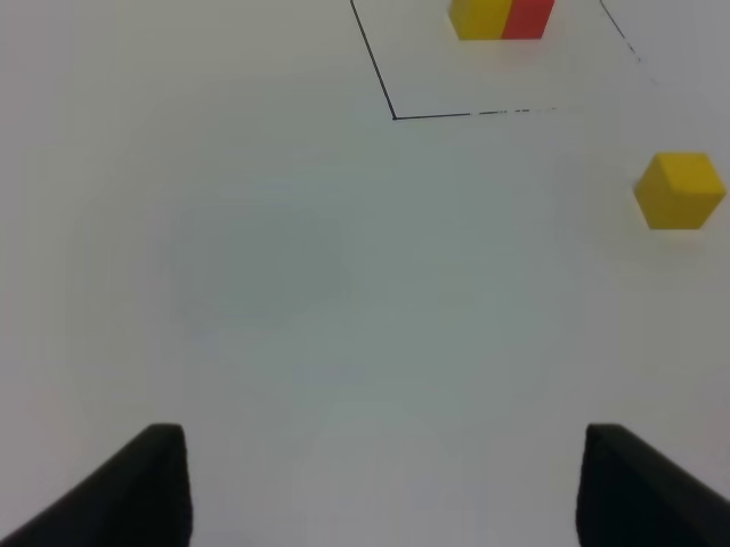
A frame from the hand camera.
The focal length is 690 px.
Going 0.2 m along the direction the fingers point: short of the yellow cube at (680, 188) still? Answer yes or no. yes
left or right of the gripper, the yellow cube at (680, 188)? right
